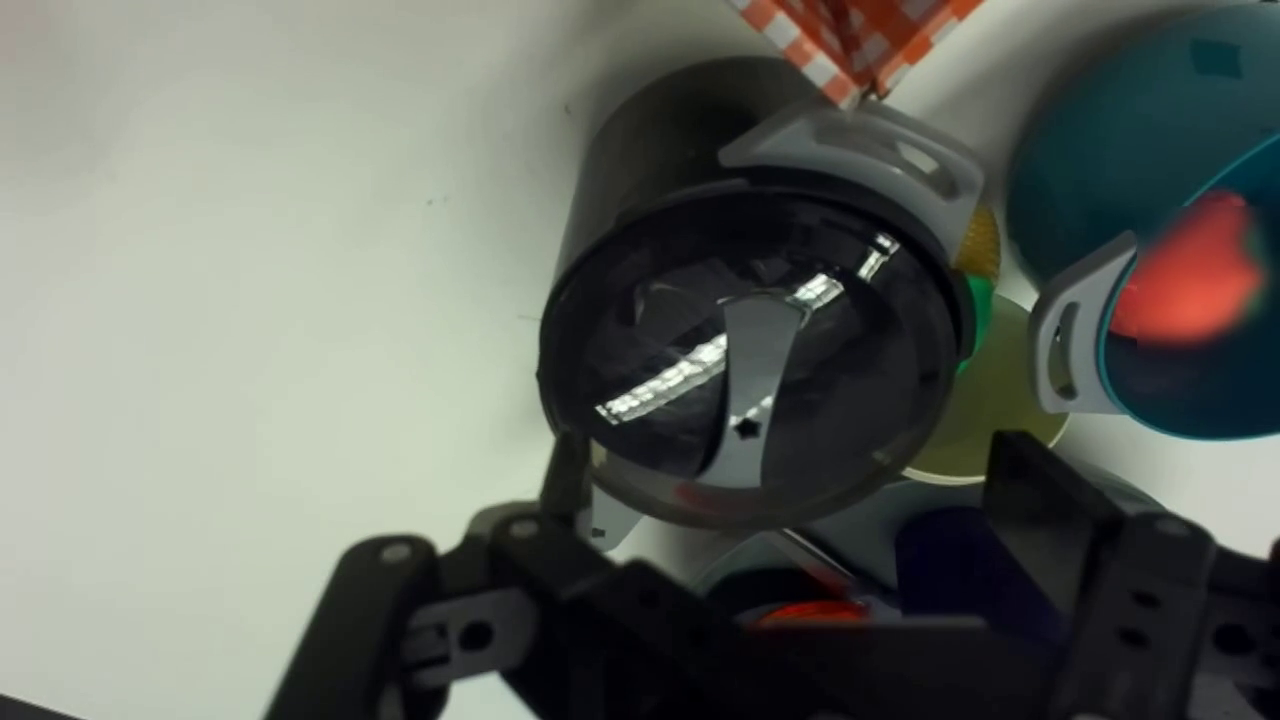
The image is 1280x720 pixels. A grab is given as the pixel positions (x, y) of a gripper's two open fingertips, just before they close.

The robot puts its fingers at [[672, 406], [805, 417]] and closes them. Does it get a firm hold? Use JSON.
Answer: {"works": true}

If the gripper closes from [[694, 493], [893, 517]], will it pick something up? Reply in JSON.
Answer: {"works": false, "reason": "slips"}

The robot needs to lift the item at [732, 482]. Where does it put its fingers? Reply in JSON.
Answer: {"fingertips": [[669, 404], [809, 421]]}

